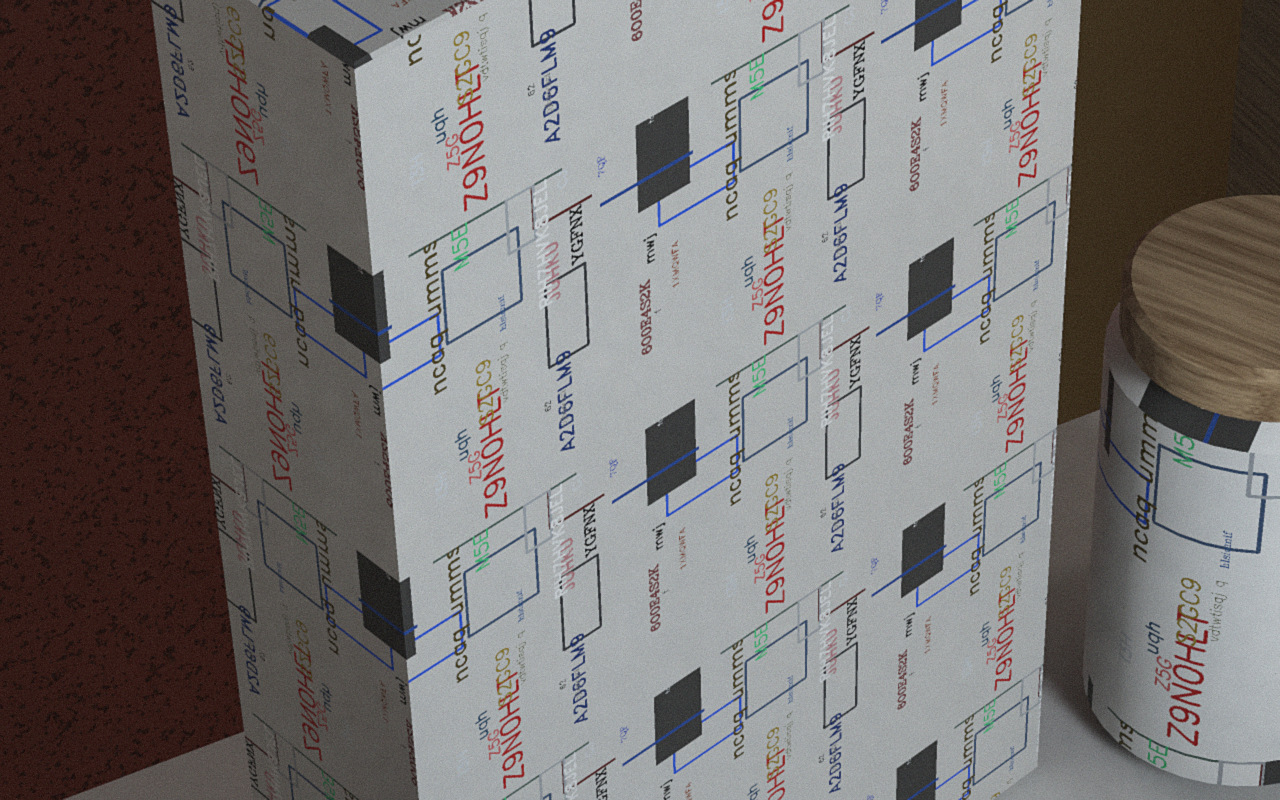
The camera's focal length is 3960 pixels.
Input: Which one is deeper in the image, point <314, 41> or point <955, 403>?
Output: point <955, 403>
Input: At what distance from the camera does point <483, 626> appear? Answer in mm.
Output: 760
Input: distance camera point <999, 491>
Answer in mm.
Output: 870
